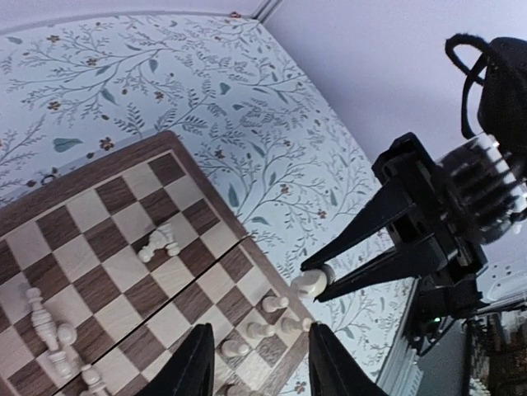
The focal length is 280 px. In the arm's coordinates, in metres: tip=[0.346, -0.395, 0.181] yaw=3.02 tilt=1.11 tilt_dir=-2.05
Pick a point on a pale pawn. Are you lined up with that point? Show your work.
Pale pawn: pixel (257, 330)
Where the gripper would land, going straight down: (158, 337)
Offset right in the picture ≈ 0.090 m
Offset up in the picture ≈ 0.014 m
Picture right, in the arm's axes = (cos(yaw), sin(yaw)) = (cos(3.02), sin(3.02)) = (-0.993, 0.121)
Picture up, in the arm's axes = (-sin(yaw), cos(yaw)) = (-0.121, -0.993)
Move = offset right × picture right + offset up × picture up = 0.090 × (-0.993, 0.121) + 0.014 × (-0.121, -0.993) = (-0.091, -0.003) m
New position = tip + move = (0.346, -0.395) + (-0.091, -0.003) = (0.255, -0.398) m
Distance to move = √((-0.091)² + (-0.003)²) = 0.091 m
Lined up (within 0.02 m)? 0.091 ≥ 0.02, so no
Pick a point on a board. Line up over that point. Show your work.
Board: pixel (74, 235)
Where the gripper would land, going straight down: (158, 337)
Offset right in the picture ≈ -0.084 m
Offset up in the picture ≈ 0.068 m
Picture right, in the arm's axes = (cos(yaw), sin(yaw)) = (cos(3.02), sin(3.02)) = (-0.993, 0.121)
Picture up, in the arm's axes = (-sin(yaw), cos(yaw)) = (-0.121, -0.993)
Move = offset right × picture right + offset up × picture up = -0.084 × (-0.993, 0.121) + 0.068 × (-0.121, -0.993) = (0.075, -0.078) m
New position = tip + move = (0.346, -0.395) + (0.075, -0.078) = (0.421, -0.473) m
Distance to move = √(0.075² + (-0.078)²) = 0.108 m
Lined up before moving (within 0.02 m)? 0.108 ≥ 0.02, so no
